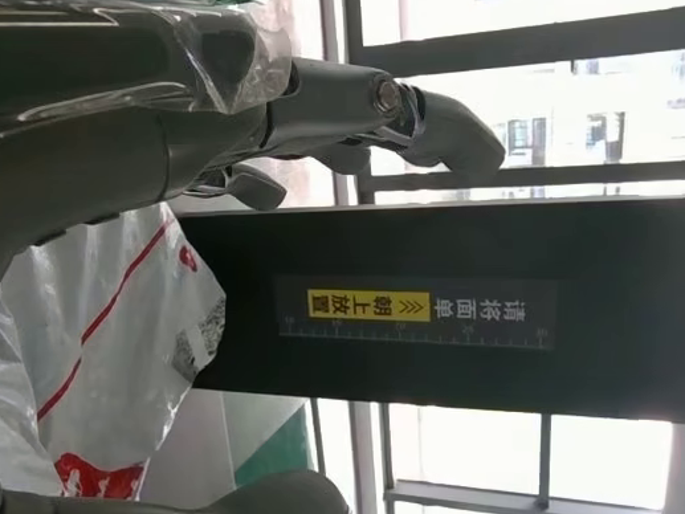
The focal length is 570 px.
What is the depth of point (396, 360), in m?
0.427
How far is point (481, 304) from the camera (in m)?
0.392
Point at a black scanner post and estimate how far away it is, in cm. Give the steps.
Position in the image: (586, 311)
Edge pixels: (547, 202), (547, 412)
Span in the image = 412 − 202 = 210 px
Real span ≈ 14.3 cm
Distance = focal length × real span ÷ span in the image = 570 × 14.3 ÷ 210 = 38.8 cm
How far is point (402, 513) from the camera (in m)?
1.905
